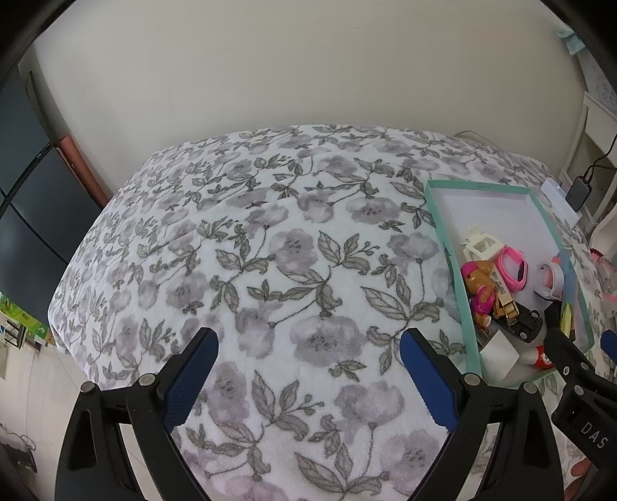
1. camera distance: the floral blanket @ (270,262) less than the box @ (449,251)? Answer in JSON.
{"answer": false}
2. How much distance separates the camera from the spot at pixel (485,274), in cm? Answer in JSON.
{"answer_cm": 20.6}
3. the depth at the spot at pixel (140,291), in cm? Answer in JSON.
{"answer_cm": 32.3}
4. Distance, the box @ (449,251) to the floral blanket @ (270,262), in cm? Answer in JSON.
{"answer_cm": 22.8}
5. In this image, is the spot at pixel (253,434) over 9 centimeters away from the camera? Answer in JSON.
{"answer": true}
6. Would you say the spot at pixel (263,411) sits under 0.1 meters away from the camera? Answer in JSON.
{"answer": false}
